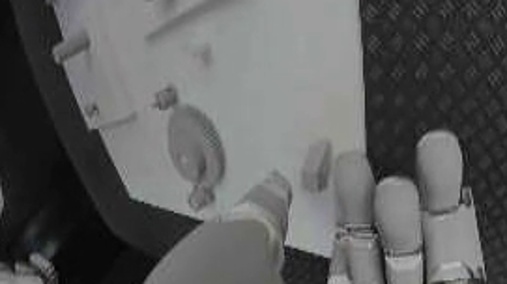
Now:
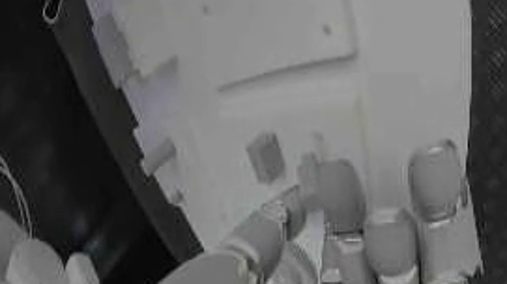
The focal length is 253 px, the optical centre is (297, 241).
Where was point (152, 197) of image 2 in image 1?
[81, 143]
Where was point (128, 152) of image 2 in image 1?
[60, 94]
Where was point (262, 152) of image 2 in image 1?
out of view
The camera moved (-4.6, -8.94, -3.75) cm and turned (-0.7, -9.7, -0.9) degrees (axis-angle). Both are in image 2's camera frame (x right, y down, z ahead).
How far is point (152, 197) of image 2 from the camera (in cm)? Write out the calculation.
Match in image 1: (81, 143)
Lens distortion: too large to triangulate
Depth ≈ 46.8 cm
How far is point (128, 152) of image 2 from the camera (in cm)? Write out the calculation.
Match in image 1: (60, 94)
Lens distortion: too large to triangulate
Depth ≈ 41.4 cm
